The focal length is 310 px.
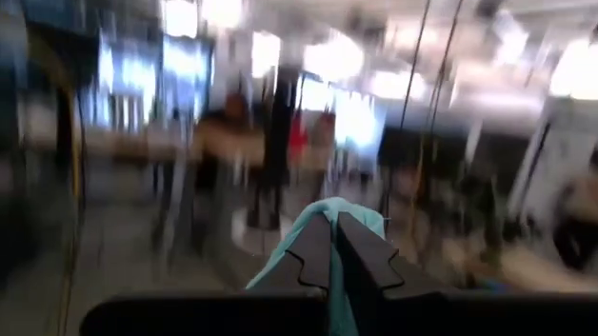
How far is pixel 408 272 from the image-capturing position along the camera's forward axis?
0.206 feet

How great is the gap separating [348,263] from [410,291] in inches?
1.07

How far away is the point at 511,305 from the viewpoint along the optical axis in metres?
0.034

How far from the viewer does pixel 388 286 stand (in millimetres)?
57

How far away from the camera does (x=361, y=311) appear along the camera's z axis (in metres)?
0.070

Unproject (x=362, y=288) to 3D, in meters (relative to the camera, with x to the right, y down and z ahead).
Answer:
(0.014, 0.027, 0.069)

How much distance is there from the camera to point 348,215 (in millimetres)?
99

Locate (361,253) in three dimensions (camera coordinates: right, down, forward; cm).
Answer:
(1.5, 2.0, 7.2)

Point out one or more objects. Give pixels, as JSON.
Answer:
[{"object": "turquoise garment", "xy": [331, 204]}]

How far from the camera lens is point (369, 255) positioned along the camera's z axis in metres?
0.070

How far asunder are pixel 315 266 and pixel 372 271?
12mm

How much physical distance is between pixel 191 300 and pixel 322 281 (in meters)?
0.031

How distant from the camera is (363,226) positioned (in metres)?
0.089

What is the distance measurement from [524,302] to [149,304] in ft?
0.139

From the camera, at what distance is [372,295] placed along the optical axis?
62 mm
